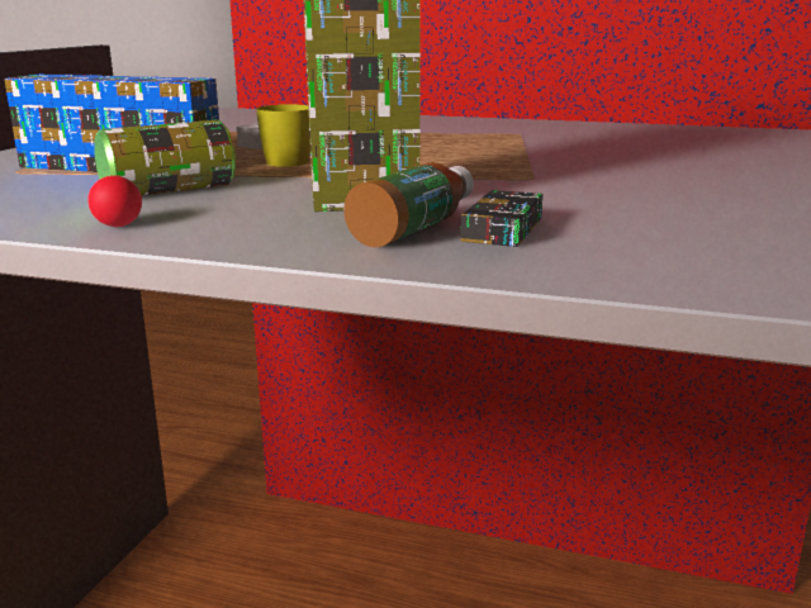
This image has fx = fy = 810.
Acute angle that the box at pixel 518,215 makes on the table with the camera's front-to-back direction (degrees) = 20
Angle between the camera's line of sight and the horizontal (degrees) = 20
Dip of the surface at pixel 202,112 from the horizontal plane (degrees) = 90
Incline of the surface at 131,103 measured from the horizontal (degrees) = 90
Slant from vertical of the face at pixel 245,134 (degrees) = 1
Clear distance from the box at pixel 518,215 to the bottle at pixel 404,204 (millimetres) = 16
